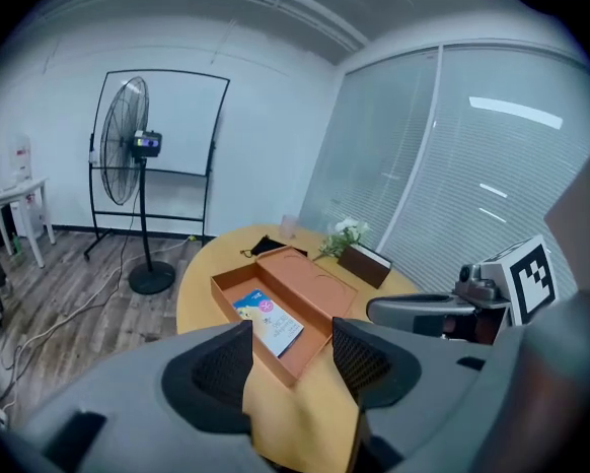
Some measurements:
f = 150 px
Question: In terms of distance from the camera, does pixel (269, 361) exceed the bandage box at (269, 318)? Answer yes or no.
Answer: no

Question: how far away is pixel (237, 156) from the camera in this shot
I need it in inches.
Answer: Maybe 58 in.

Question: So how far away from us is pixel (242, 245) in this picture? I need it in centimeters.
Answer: Estimated at 53 cm.

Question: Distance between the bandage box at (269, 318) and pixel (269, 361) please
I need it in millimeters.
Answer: Looks like 85 mm.

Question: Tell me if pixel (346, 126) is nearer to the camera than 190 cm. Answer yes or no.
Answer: yes

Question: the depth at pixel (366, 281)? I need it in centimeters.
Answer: It's roughly 56 cm from the lens.

